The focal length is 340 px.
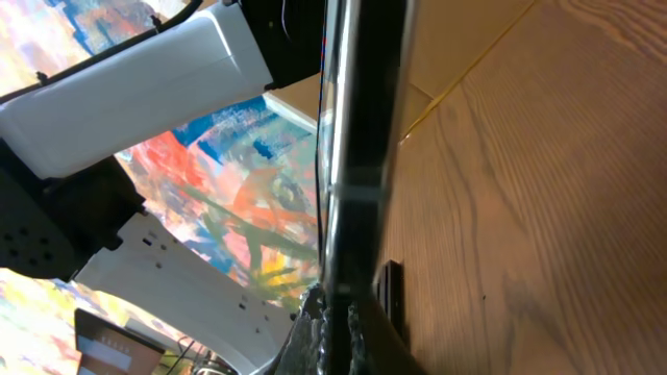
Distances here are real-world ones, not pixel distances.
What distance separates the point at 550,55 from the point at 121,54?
1.725 ft

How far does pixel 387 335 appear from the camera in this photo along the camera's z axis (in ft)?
0.215

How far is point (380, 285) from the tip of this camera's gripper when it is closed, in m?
0.452

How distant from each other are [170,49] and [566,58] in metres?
0.479

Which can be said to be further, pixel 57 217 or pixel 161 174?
pixel 161 174

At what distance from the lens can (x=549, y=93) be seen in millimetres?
437

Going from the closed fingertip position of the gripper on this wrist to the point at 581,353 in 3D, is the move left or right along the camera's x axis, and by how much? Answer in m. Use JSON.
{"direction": "right", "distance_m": 0.193}

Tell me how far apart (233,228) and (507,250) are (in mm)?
904

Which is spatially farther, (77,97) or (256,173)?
(256,173)

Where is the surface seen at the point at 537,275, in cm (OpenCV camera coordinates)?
(19.9, 8.6, 32.3)

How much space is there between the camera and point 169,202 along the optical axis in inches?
42.50

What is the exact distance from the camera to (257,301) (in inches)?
14.25

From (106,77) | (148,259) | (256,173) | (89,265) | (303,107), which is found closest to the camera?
(106,77)

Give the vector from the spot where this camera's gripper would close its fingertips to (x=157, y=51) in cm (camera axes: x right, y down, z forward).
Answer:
(-10.3, -11.5, 10.6)

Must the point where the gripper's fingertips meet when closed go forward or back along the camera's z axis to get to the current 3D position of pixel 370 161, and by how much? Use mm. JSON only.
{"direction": "back", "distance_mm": 33}

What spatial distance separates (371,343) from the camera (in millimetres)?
63

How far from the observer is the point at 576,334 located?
267 mm

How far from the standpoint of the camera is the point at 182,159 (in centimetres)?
96.1

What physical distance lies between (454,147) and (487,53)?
0.722ft

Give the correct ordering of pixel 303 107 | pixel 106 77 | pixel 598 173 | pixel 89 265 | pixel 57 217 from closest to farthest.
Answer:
1. pixel 106 77
2. pixel 57 217
3. pixel 89 265
4. pixel 598 173
5. pixel 303 107

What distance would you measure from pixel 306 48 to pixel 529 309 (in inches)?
11.88

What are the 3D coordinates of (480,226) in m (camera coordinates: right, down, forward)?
(0.190, 0.051, 0.426)

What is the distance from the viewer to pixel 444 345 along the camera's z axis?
38.1 centimetres

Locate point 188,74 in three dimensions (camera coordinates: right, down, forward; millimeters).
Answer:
(-87, -69, 207)

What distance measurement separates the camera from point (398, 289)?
1.653ft

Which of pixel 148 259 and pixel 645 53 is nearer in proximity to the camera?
pixel 148 259

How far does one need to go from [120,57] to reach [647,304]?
0.390m
